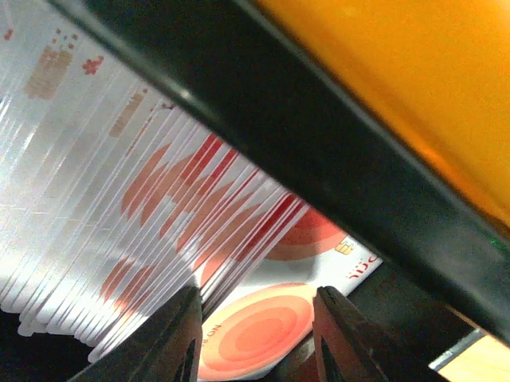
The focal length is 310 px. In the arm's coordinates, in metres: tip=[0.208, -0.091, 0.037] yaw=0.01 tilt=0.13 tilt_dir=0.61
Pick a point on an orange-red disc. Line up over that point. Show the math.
Orange-red disc: pixel (259, 322)
Going straight down, the gripper lands at: (256, 301)
Offset right in the image ≈ 0.001 m
Offset up in the image ≈ -0.011 m
Image right, in the arm's axes = (cos(yaw), sin(yaw)) = (cos(0.01), sin(0.01)) = (1.000, 0.010)
Image up, in the arm's axes = (-sin(yaw), cos(yaw)) = (-0.010, 1.000)
Move = offset right * image right + offset up * image up = 0.001 * (1.000, 0.010) + (-0.011) * (-0.010, 1.000) = (0.001, -0.011) m
Target = tip + move = (0.208, -0.091) + (0.001, -0.011) = (0.209, -0.102) m
Length of the move = sqrt(0.001^2 + (-0.011)^2) = 0.011 m
Lined up to begin with (within 0.02 m)? 0.011 < 0.02, so yes
